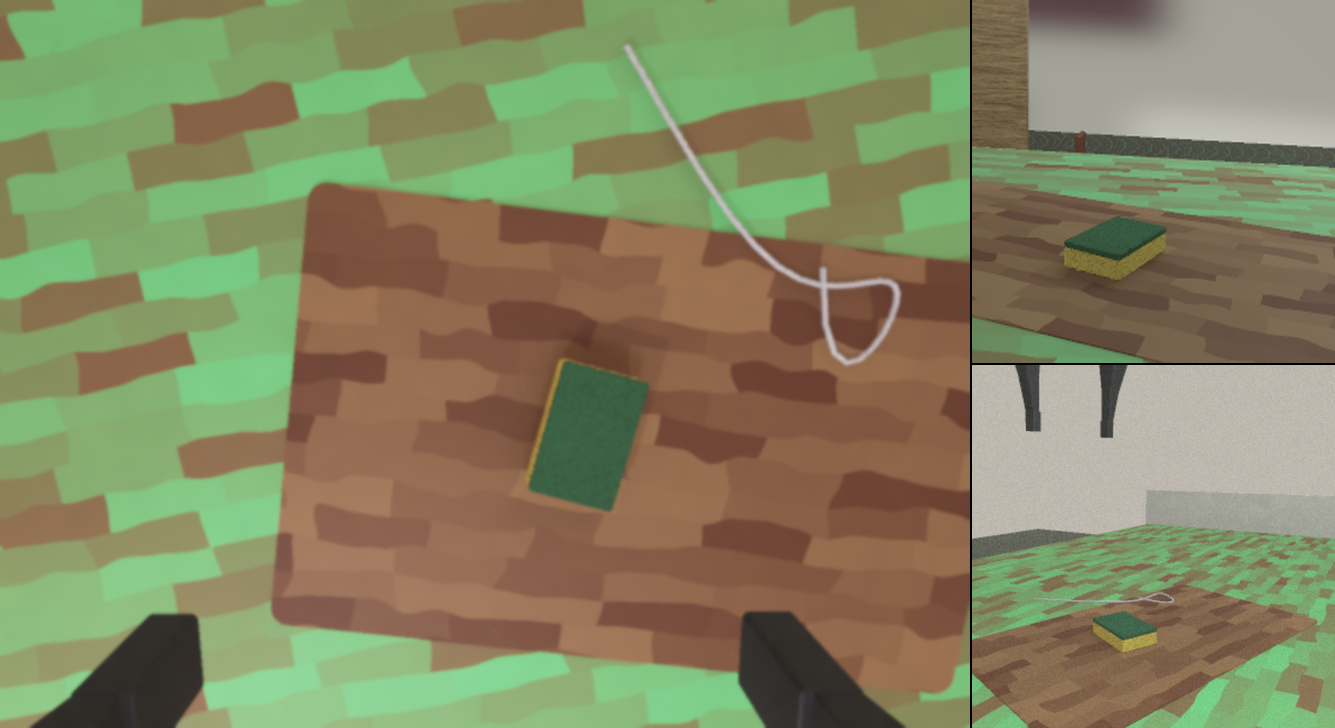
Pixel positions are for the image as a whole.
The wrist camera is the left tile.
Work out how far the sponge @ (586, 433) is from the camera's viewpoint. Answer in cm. Depth: 38.7cm.
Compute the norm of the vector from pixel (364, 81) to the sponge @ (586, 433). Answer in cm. roughly 28.0cm
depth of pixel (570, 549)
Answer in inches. Estimated at 16.6in.
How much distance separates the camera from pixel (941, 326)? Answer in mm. Pixel (941, 326) sits about 409mm away.
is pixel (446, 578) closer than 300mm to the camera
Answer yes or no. no
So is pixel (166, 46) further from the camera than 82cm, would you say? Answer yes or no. no
